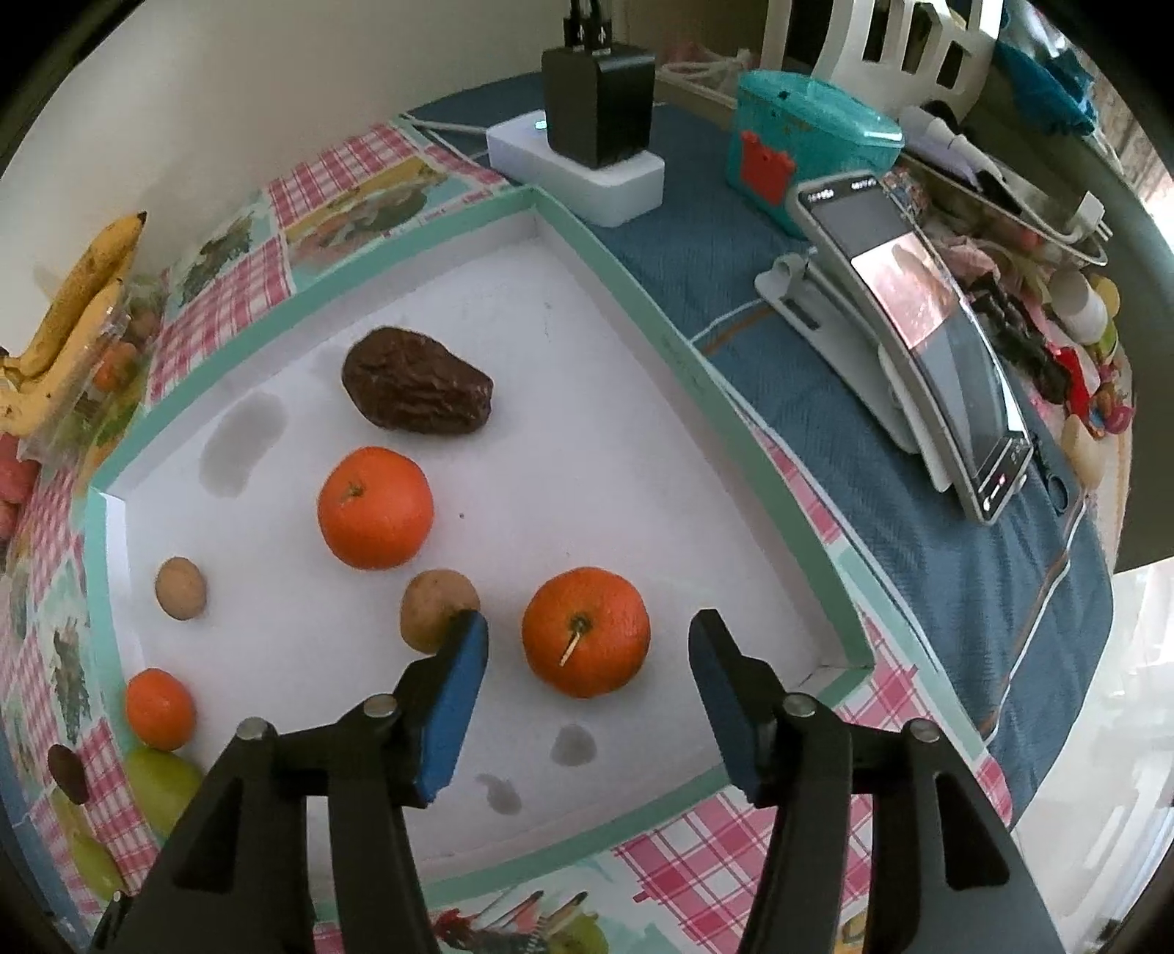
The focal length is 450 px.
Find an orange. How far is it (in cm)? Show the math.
Location: (585, 624)
Opposite edges: (525, 651), (646, 614)
Size in pixels = sqrt((646 - 525)^2 + (651 - 614)^2) = 127 px
Physical size ≈ 3.4 cm
Depth = focal length * physical size / size in pixels = 450 * 3.4 / 127 = 12.0 cm
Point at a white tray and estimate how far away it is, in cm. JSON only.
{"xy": [596, 461], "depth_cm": 15.4}
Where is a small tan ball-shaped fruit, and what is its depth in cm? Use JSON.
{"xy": [438, 594], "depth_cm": 11.8}
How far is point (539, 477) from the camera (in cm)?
15.3
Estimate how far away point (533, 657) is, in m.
0.12
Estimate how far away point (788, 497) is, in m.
0.12
